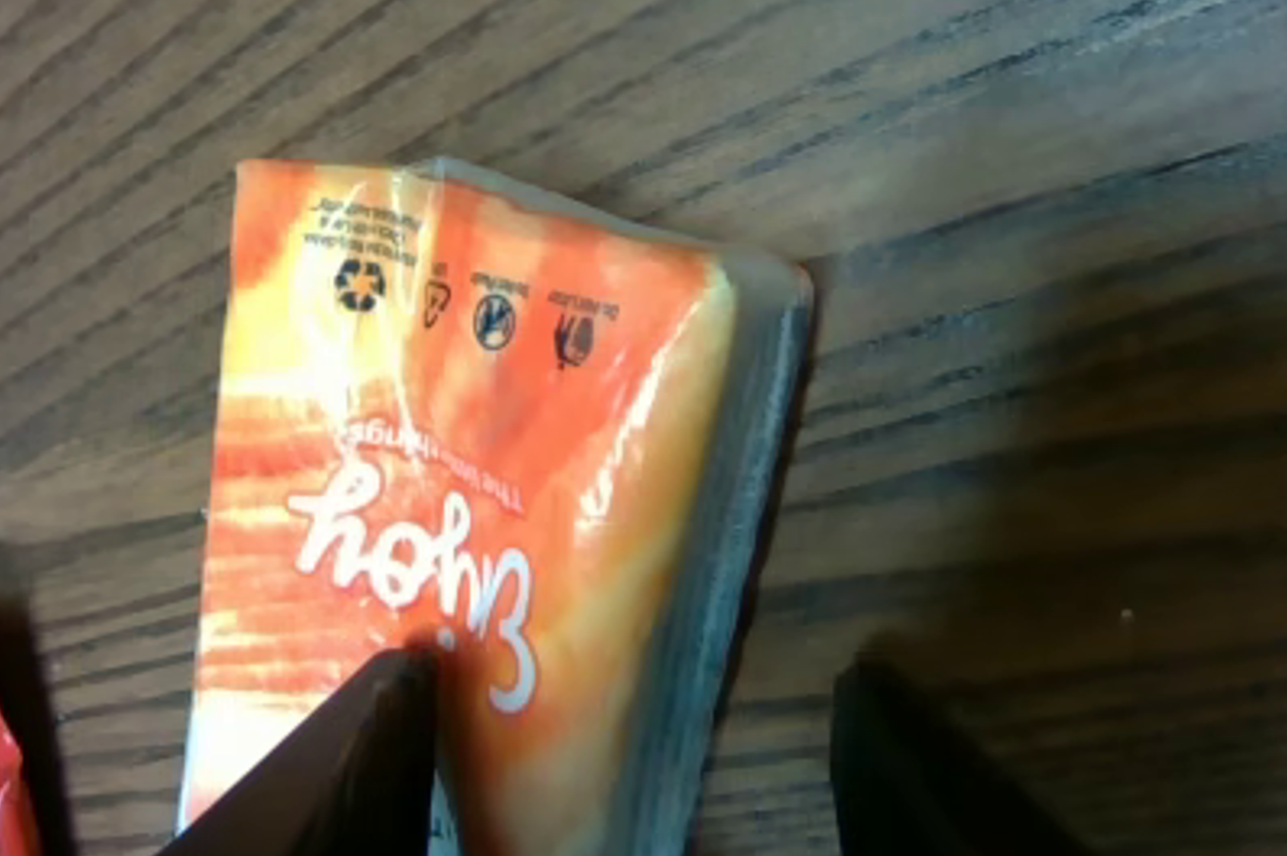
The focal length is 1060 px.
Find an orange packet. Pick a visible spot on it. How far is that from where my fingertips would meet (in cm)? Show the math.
Where the fingertips would meet: at (639, 708), depth ≈ 9.5 cm
Orange packet: at (510, 361), depth ≈ 8.5 cm
Forward = object depth − fingertip depth = 8.5 − 9.5 = -1.0 cm
Right of the fingertips ≈ -1.0 cm
Down from the fingertips ≈ -3.2 cm
Distance = √(forward² + right² + down²) = √((-1.0)² + (-1.0)² + (-3.2)²) = 3.5 cm
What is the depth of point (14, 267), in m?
0.146
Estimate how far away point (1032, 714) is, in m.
0.095
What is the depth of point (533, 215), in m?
0.086
